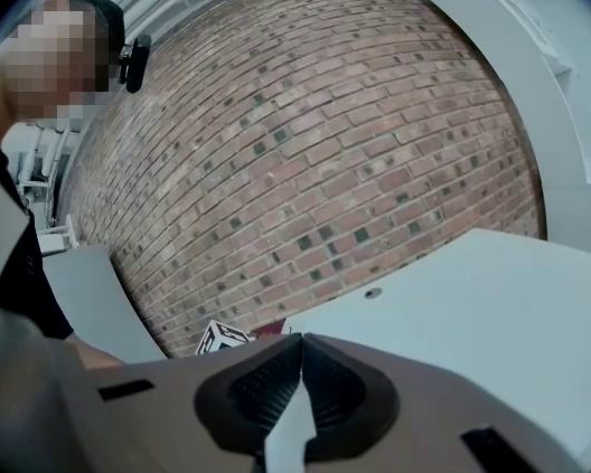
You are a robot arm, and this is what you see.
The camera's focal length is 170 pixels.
how far away is the point at (331, 343) from the camera in this shot 8.2 cm
please estimate depth for the point at (155, 190) 61.6 cm
What's the distance from my viewpoint to the point at (411, 160)? 46.4 cm
How far off is the point at (442, 237) from whoever took this picture? 47.7 cm
